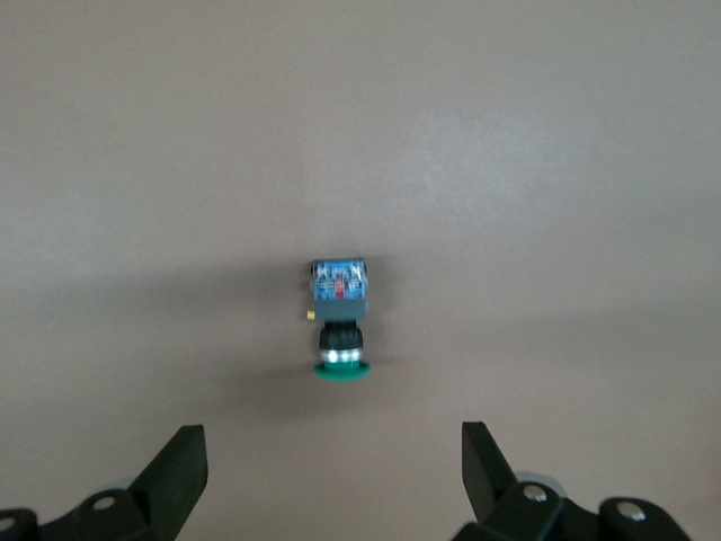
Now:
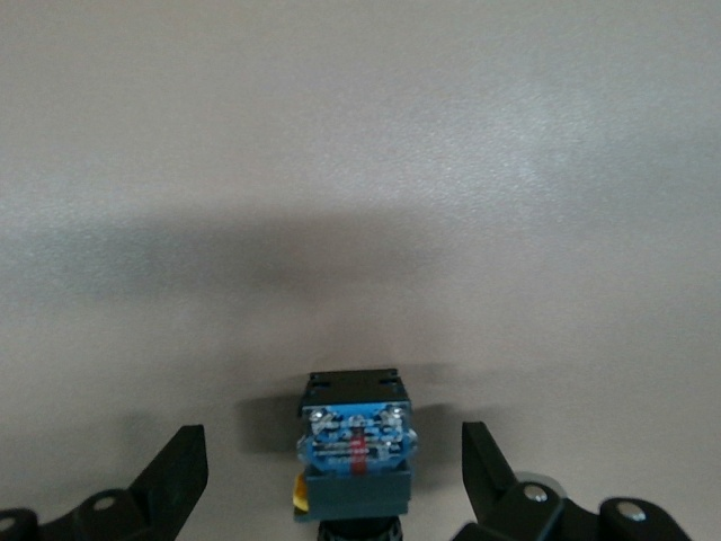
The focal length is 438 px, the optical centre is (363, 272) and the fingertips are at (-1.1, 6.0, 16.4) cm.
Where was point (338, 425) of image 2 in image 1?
[329, 273]
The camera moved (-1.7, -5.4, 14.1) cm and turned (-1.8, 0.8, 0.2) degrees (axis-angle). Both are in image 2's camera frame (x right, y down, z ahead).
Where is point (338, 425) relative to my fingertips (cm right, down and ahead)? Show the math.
Match in image 1: (329, 273)
Lens distortion: small
Without the rotation = (329, 273) rotated by (1.8, -0.8, -0.2) degrees = (323, 259)
Shift in y = 259 - 425 = -166 px
Pixels from centre = 259 - 272 = -13 px
Depth = (focal length * move down - pixels from centre * move ahead) / shift = (438 * (-5.4) - (-13) * 14.1) / (-166) = (-2365.2 - (-183.3)) / (-166) = -2181.9 / (-166) = 13.1 cm
Right of the camera = (x - centre x) * depth / focal length = (338 - 363) * 13.1 / 438 = -0.7 cm
Down from the camera = (y - centre y) * depth / focal length = (425 - 272) * 13.1 / 438 = 4.6 cm
From the fingertips = (right, down, depth) - fingertips = (-0.7, 4.6, 13.1) - (-1.1, 6.0, 16.4) = (0.4, -1.4, -3.3) cm
Would closing now pinch that exact spot? maybe
